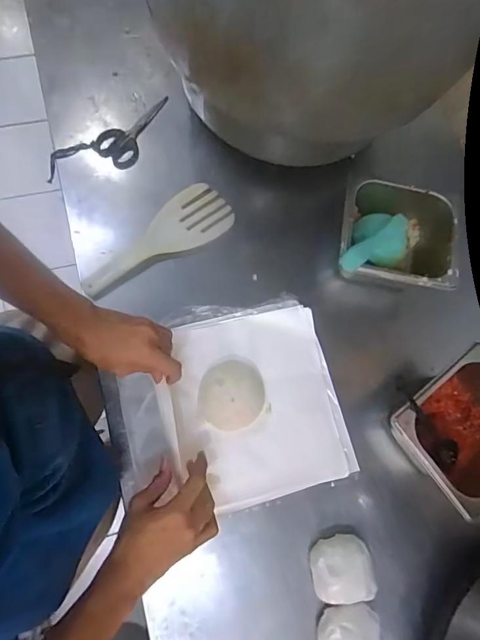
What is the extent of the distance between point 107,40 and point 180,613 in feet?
3.076

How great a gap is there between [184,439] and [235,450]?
0.074 metres

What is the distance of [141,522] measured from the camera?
1.471ft

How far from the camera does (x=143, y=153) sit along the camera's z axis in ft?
2.298

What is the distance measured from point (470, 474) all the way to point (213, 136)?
653 mm

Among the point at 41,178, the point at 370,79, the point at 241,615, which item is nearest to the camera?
the point at 370,79

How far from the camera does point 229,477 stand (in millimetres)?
572

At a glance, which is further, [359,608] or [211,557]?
[211,557]

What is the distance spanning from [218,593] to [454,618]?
0.330 meters

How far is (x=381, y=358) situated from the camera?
0.715 metres

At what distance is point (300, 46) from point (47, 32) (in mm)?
545

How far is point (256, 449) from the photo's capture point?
59.1 cm

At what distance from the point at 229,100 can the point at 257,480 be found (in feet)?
1.640

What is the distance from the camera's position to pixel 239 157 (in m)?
0.723

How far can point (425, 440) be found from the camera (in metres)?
0.614

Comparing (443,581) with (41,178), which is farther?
(41,178)

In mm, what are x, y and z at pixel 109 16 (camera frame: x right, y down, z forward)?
(-234, -544, 744)

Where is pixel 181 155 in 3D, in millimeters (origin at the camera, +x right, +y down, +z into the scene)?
(-100, -280, 708)

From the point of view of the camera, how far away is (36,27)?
711 mm

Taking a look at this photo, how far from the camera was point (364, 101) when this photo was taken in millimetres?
485

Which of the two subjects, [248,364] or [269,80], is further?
[248,364]

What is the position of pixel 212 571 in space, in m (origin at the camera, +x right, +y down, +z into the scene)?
(-0.041, 0.377, 0.623)

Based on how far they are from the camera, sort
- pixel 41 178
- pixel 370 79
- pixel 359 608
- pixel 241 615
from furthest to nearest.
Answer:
pixel 41 178 → pixel 241 615 → pixel 359 608 → pixel 370 79
